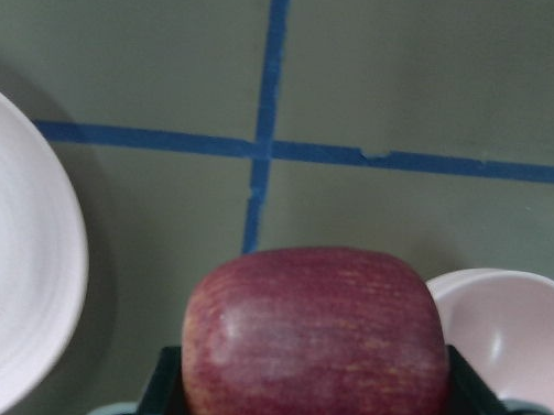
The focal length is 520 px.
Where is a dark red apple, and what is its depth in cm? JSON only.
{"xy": [316, 357], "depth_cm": 12.3}
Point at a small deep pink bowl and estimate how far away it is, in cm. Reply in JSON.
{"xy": [523, 331], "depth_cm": 29.3}
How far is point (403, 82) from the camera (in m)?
0.277
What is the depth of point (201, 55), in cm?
25.9
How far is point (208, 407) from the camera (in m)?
0.128
